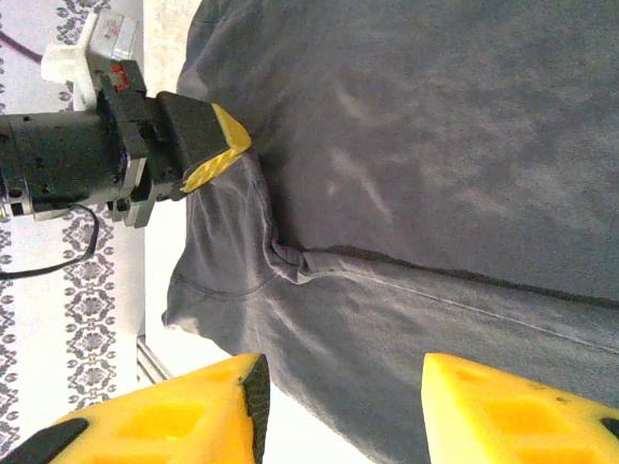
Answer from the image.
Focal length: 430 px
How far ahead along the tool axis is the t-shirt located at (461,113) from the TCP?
about 152 mm
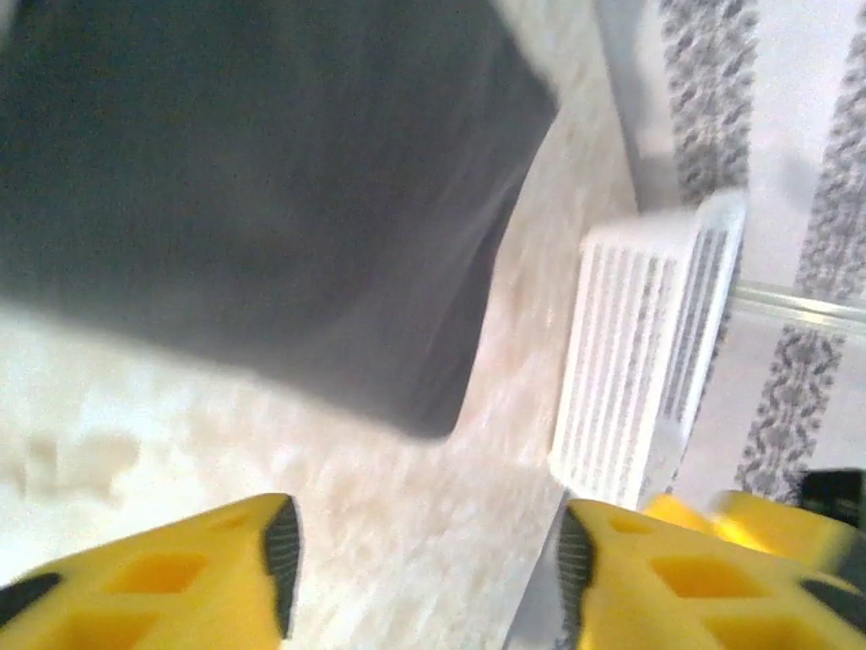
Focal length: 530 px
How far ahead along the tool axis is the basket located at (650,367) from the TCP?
about 333 mm
